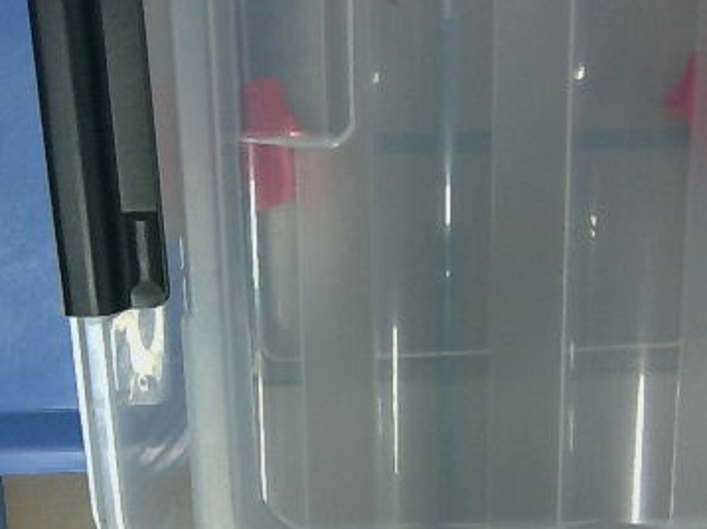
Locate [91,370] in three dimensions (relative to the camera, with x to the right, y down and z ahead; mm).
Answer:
(-85, 34, 296)

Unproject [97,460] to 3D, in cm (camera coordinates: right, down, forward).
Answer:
(-8.5, 6.5, 30.1)

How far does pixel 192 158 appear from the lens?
29.9 cm

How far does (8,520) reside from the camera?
1.588ft

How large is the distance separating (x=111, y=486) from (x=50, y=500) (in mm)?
205

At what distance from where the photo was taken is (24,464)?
0.457m

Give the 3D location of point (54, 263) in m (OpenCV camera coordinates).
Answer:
(-0.151, 0.000, 0.462)

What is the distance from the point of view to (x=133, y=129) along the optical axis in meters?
0.286

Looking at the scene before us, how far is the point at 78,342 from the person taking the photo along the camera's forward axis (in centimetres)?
29.5

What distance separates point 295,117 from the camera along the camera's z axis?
440mm

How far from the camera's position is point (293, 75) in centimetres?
44.3

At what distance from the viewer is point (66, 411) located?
0.475m

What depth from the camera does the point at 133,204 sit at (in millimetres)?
289

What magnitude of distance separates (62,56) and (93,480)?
0.449ft

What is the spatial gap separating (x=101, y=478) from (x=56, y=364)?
184 millimetres
